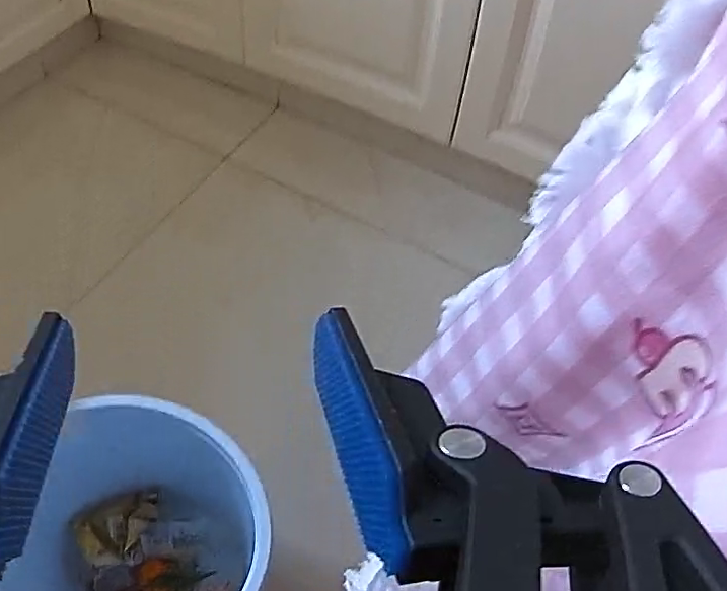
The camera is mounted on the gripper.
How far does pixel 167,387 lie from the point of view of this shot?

803 mm

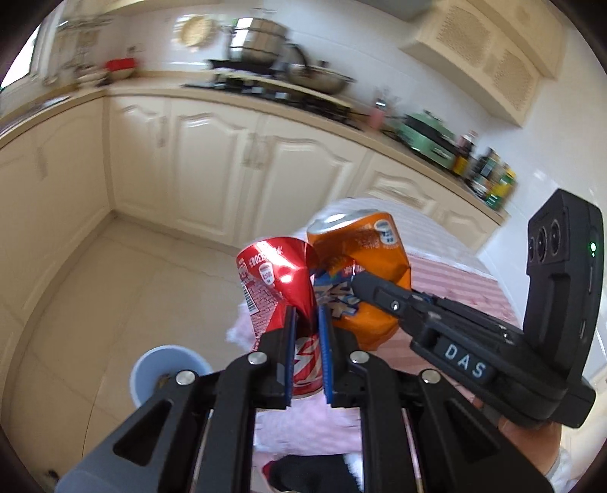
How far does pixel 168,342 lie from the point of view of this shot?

763 mm

